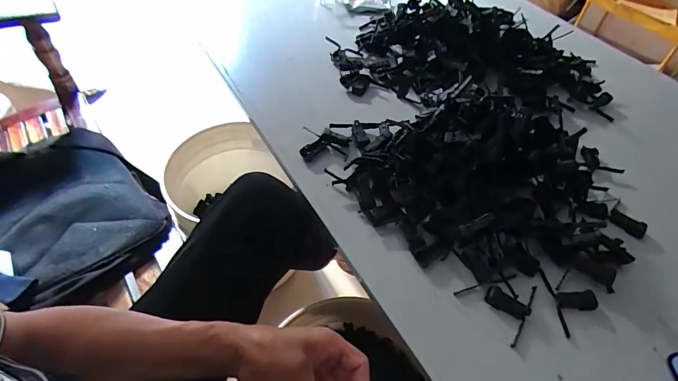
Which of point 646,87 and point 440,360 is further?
point 646,87

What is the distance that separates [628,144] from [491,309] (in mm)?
418

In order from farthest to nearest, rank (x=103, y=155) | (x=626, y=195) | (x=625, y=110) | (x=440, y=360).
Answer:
1. (x=103, y=155)
2. (x=625, y=110)
3. (x=626, y=195)
4. (x=440, y=360)

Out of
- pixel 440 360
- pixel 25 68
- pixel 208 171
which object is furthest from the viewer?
pixel 25 68

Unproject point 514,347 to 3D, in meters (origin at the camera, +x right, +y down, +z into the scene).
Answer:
(0.190, 0.171, 0.426)

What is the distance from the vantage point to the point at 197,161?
0.99 m

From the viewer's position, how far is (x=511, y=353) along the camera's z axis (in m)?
0.42

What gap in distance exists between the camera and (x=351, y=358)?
0.37m

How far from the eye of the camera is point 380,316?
684 mm

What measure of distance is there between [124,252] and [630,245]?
0.81 metres

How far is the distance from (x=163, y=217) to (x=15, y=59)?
1.12m

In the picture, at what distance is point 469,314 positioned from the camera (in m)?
0.45

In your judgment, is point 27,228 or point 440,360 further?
point 27,228

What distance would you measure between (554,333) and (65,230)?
33.15 inches

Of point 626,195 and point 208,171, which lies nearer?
point 626,195

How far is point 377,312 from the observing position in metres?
0.68

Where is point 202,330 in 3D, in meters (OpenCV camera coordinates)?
(-0.124, 0.128, 0.359)

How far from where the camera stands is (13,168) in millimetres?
852

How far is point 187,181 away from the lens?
3.294 feet

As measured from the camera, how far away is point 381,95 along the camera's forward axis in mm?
714

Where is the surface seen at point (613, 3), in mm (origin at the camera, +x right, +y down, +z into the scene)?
(1197, -815, 1717)

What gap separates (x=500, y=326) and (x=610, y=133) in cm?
44.2

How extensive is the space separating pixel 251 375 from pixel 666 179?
66.6 centimetres
